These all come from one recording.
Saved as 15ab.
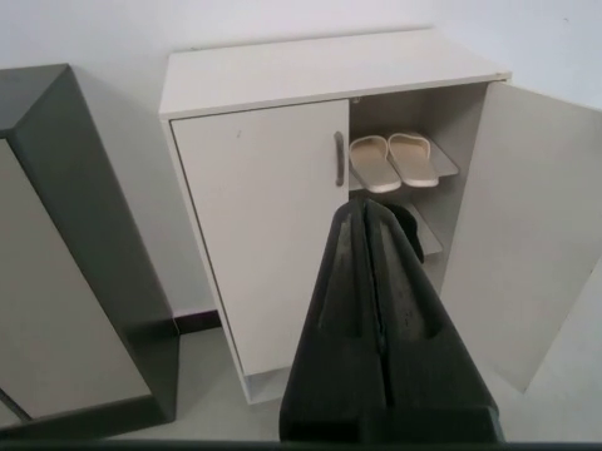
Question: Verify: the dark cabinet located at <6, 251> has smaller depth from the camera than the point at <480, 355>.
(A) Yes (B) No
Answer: (A) Yes

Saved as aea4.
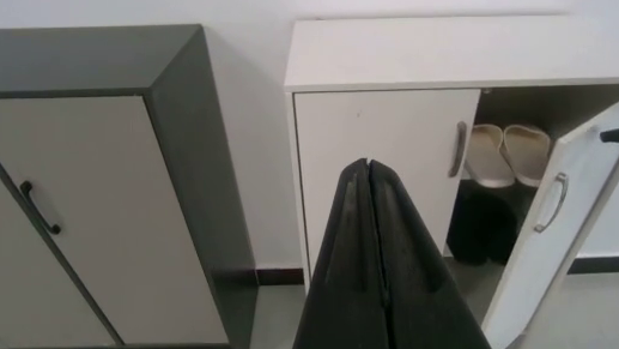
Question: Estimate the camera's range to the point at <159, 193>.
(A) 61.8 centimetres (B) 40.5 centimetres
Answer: (A) 61.8 centimetres

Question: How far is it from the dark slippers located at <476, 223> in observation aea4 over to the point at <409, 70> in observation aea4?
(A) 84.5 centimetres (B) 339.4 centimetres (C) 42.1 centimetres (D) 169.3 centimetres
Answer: (C) 42.1 centimetres

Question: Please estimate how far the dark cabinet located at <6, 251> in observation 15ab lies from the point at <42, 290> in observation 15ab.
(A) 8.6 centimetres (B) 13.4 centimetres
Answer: (A) 8.6 centimetres

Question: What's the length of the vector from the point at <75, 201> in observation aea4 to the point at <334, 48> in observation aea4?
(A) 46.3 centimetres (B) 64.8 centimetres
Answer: (A) 46.3 centimetres

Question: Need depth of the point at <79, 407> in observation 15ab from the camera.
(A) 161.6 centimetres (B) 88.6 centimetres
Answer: (B) 88.6 centimetres

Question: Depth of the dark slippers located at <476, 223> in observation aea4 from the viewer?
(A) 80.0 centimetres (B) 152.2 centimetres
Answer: (A) 80.0 centimetres

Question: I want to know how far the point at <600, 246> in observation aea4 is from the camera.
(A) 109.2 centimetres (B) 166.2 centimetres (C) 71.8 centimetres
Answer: (A) 109.2 centimetres

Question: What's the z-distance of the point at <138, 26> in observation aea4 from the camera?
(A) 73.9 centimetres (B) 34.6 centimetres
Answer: (A) 73.9 centimetres

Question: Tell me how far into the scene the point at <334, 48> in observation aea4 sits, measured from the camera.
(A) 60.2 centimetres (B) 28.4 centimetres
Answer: (A) 60.2 centimetres

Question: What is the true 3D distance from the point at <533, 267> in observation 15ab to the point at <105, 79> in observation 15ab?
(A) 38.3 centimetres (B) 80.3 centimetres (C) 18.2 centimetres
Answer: (B) 80.3 centimetres

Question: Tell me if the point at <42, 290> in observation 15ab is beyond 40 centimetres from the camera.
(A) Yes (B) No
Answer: (A) Yes

